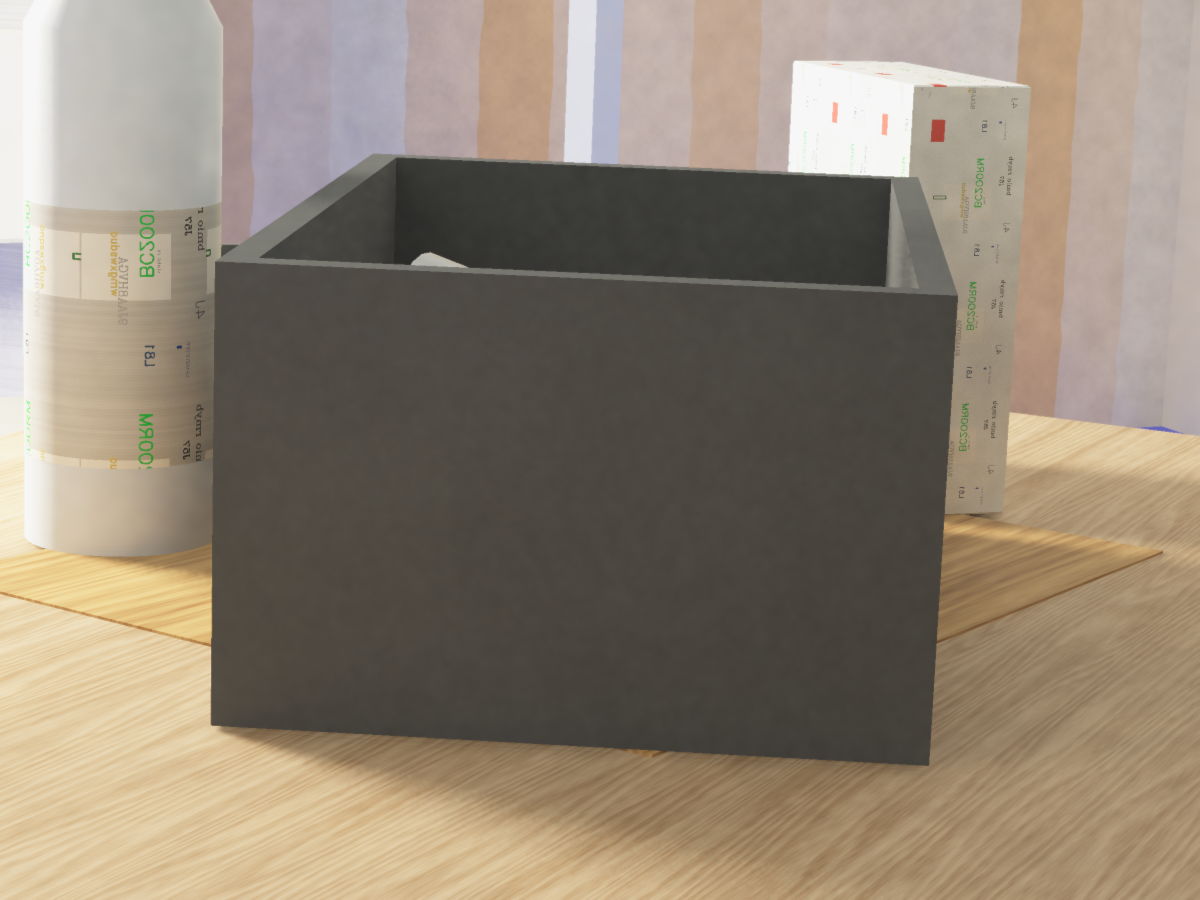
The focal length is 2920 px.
* **depth to pixel (284,455):** 103.8 centimetres
* **pixel (682,505) → pixel (256,366) length:** 15.8 centimetres
* **pixel (728,485) distance to camera:** 102.9 centimetres
* **pixel (43,713) distance from viewpoint:** 107.2 centimetres
